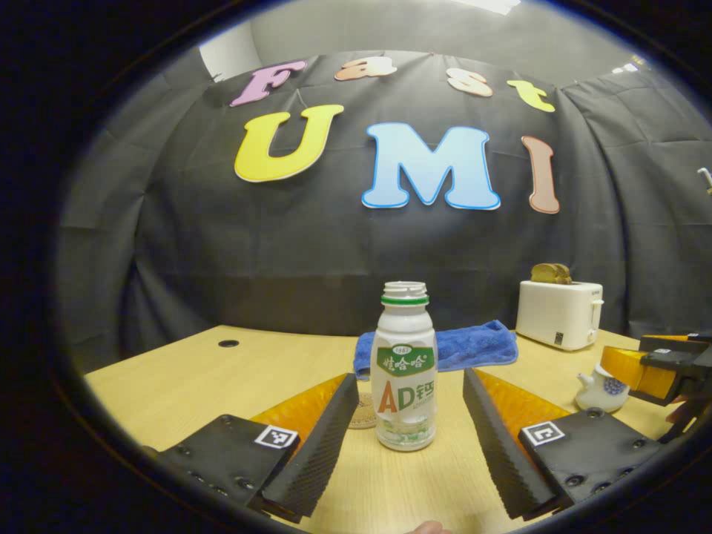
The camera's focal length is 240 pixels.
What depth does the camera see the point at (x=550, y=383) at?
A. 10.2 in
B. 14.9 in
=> A.
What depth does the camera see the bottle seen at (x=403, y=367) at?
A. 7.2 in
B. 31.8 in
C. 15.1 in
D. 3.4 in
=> A.
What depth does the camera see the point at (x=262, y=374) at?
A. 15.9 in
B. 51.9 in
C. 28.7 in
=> A.
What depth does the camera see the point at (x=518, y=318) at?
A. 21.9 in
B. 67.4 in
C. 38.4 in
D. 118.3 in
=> A.
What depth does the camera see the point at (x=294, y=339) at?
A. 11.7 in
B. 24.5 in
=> B.
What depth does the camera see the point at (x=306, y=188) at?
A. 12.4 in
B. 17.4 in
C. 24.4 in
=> C.
